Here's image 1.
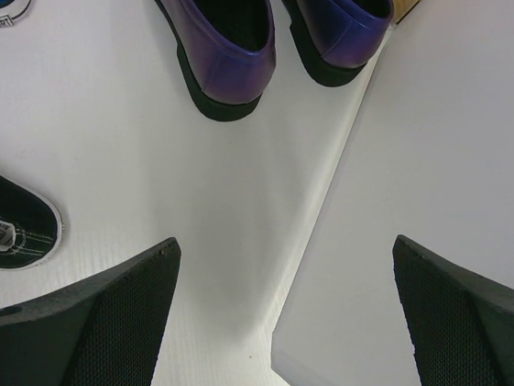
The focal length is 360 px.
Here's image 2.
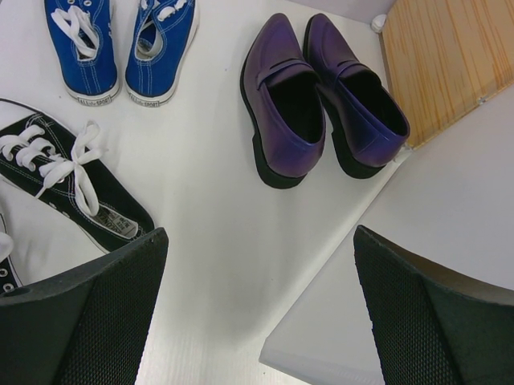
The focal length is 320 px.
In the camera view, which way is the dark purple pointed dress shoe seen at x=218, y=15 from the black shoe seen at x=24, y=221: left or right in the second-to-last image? Right.
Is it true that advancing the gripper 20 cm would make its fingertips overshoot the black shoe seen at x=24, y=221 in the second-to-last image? Yes.
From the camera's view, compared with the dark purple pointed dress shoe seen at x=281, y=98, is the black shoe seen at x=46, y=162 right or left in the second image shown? Left.
